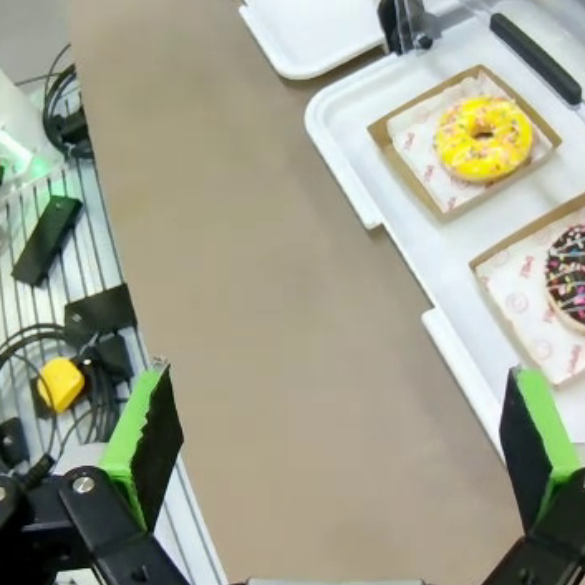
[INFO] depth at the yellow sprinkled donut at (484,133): 54.8 centimetres
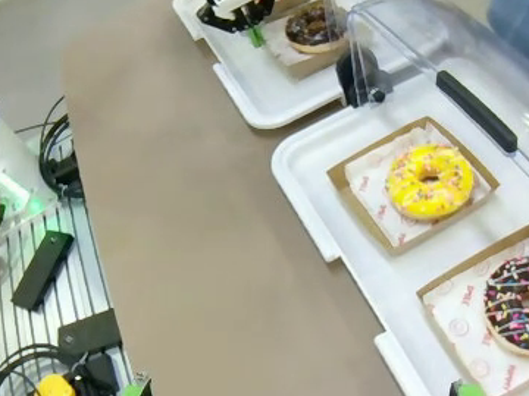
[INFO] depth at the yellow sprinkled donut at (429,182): 54.1 centimetres
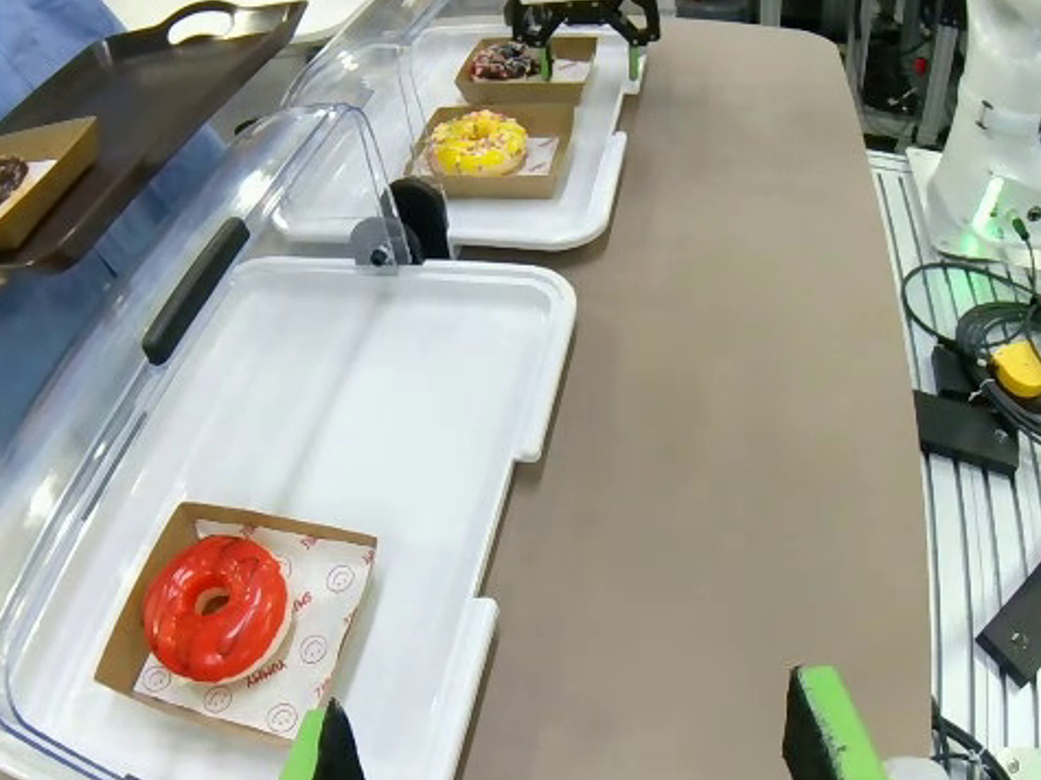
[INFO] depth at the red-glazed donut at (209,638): 41.7 centimetres
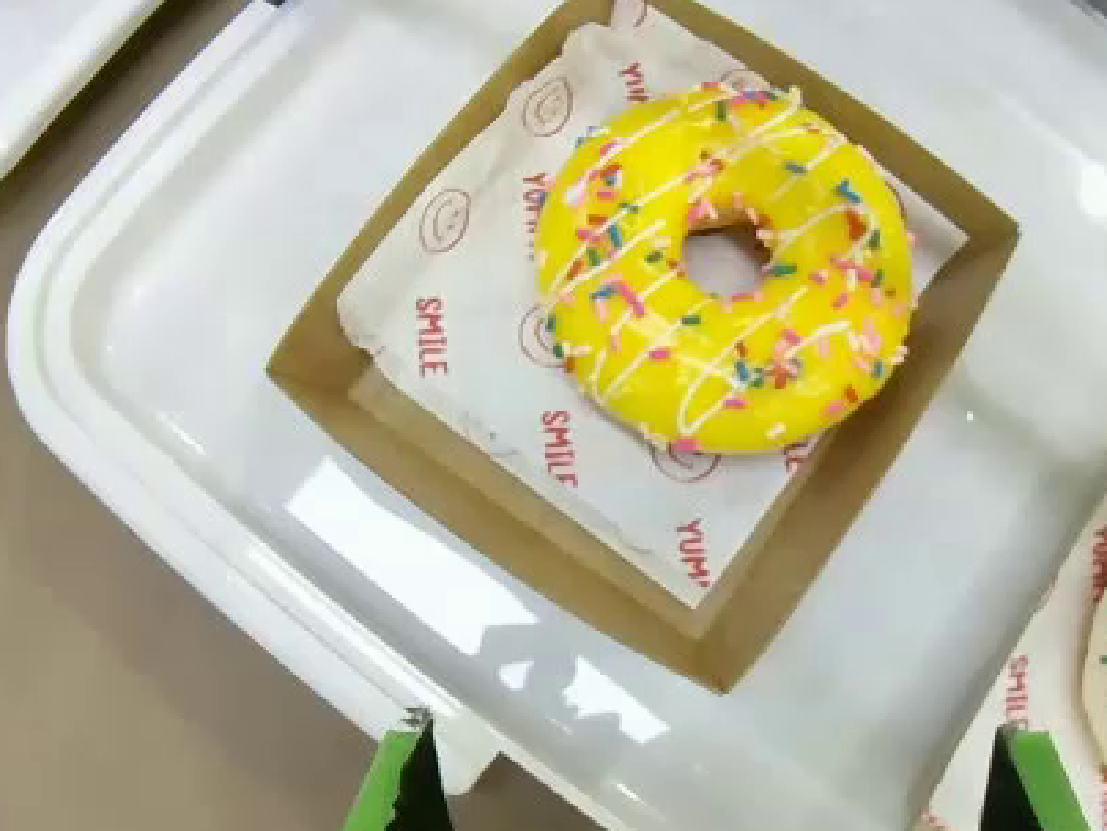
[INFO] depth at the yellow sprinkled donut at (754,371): 22.2 centimetres
